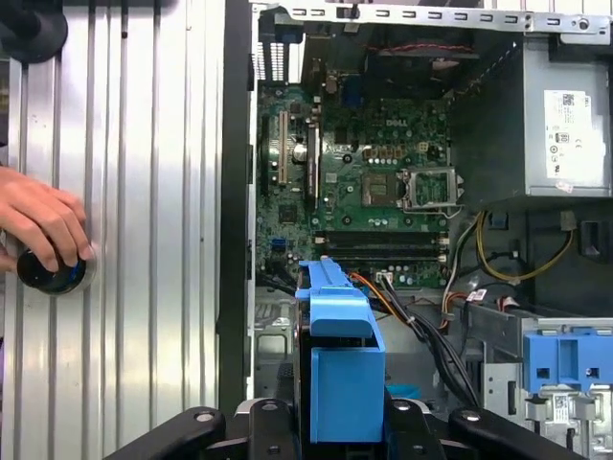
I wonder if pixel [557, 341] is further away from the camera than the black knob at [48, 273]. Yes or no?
no
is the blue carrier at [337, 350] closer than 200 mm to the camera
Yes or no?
yes
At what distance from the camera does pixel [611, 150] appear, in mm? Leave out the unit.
330
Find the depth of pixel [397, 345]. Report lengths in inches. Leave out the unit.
18.7
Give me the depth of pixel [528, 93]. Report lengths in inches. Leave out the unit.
13.0
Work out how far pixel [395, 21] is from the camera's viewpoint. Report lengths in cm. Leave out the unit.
31.0
